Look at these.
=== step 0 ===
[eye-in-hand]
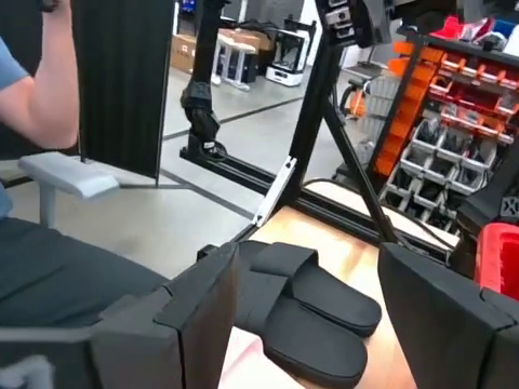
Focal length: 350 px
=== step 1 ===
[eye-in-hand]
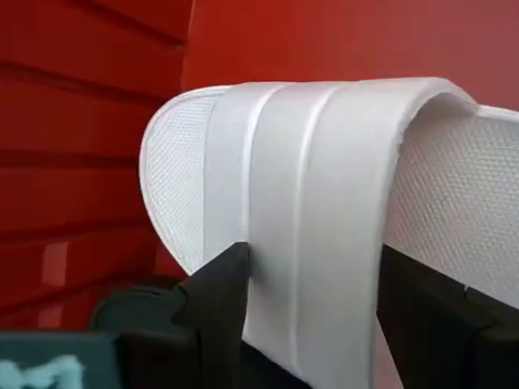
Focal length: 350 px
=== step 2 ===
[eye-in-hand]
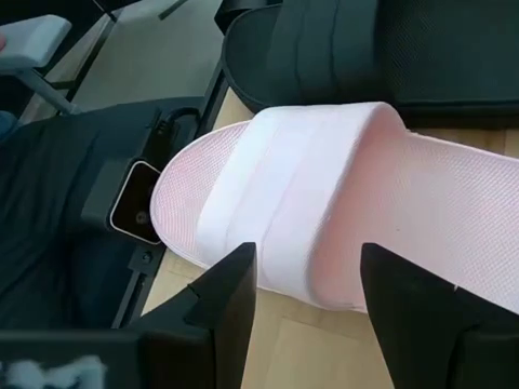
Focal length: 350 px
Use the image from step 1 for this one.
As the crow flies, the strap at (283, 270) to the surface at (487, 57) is 0.3 feet.
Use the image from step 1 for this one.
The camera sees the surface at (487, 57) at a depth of 0.4 feet.
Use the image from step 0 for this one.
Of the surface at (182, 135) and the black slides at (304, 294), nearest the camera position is the black slides at (304, 294).
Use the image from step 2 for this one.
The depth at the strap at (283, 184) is 0.5 feet.
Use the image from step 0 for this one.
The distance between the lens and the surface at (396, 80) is 8.0 feet.
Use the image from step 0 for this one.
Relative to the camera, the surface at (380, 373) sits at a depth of 1.4 feet.
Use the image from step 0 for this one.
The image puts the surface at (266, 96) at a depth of 15.4 feet.
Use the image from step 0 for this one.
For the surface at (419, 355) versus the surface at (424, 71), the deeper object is the surface at (424, 71).
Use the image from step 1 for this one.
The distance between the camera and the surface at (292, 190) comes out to 0.3 feet.
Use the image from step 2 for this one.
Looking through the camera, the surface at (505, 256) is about 0.4 feet away.
